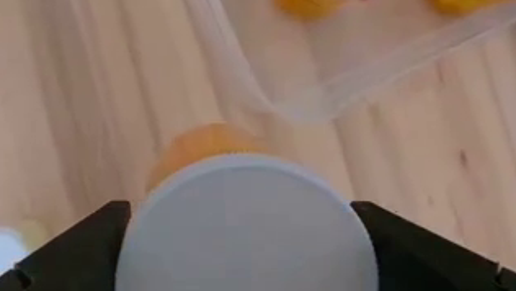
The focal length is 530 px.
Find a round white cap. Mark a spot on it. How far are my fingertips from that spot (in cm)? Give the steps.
Where the fingertips would meet: pixel (250, 220), depth ≈ 10.9 cm
Round white cap: pixel (249, 267), depth ≈ 8.5 cm
Ahead = object depth - fingertip depth = 8.5 - 10.9 = -2.4 cm
Right of the fingertips ≈ -0.3 cm
Down from the fingertips ≈ 0.3 cm
Total distance = √(ahead² + right² + down²) = √((-2.4)² + (-0.3)² + 0.3²) = 2.4 cm
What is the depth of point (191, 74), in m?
0.277
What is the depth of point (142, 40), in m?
0.275
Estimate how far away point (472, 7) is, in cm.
27.2
